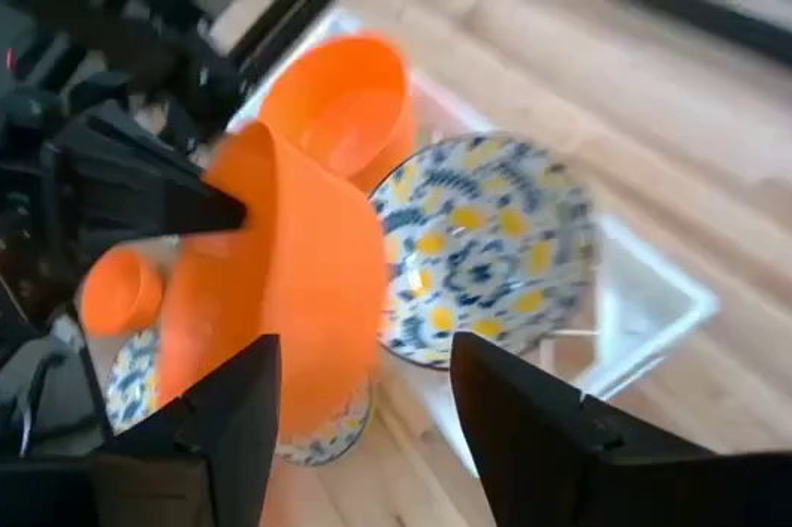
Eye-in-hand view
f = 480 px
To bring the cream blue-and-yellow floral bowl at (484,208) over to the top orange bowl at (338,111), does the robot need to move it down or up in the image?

Up

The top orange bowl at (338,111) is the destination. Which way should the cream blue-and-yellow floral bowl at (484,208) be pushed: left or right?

Left

